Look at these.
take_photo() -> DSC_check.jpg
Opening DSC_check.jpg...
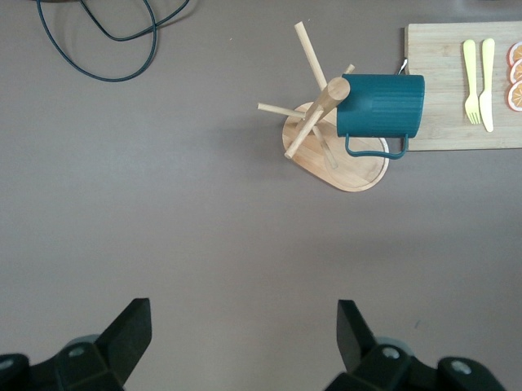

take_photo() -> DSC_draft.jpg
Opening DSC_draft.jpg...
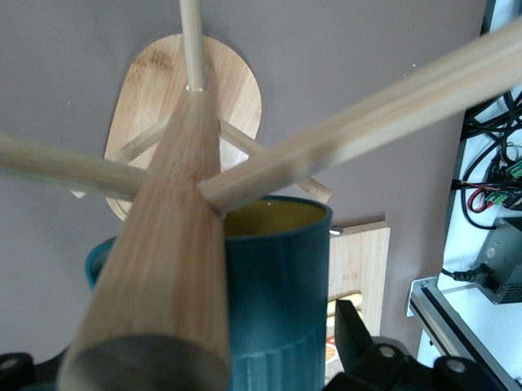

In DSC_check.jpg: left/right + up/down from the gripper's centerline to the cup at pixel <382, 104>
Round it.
15 cm right, then 15 cm up.
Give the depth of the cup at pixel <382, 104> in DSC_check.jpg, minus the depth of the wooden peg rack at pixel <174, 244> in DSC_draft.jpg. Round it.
30 cm.
